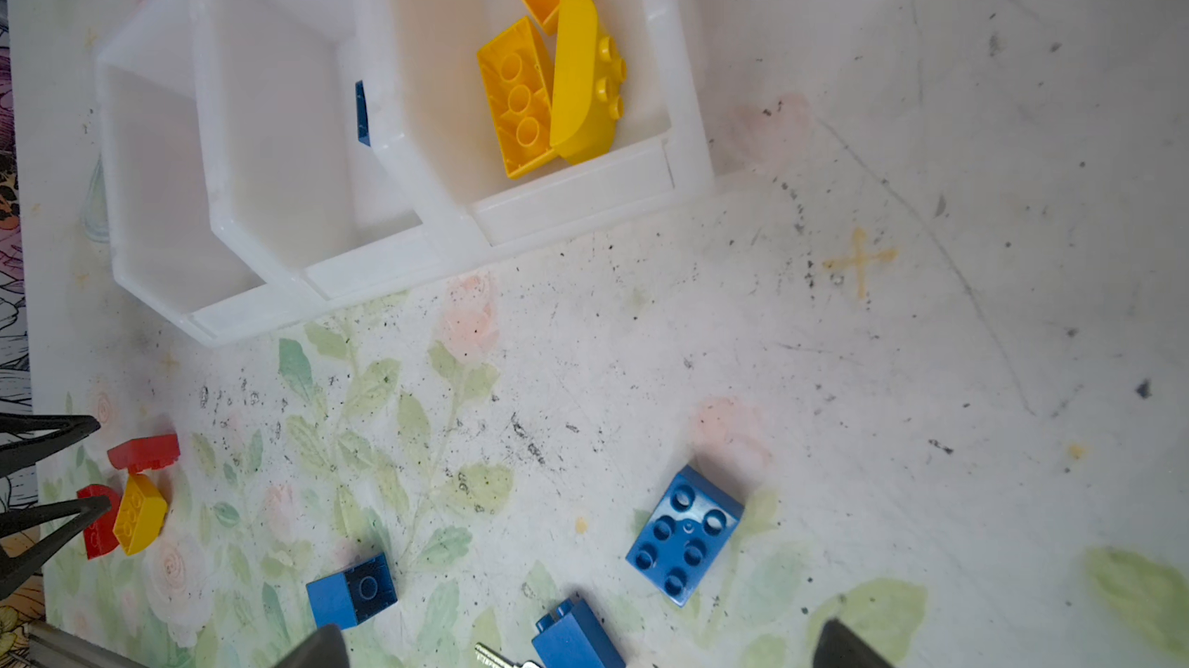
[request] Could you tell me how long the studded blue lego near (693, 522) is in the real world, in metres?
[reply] Around 0.050 m.
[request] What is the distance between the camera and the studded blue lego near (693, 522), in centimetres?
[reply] Around 20.6 cm.
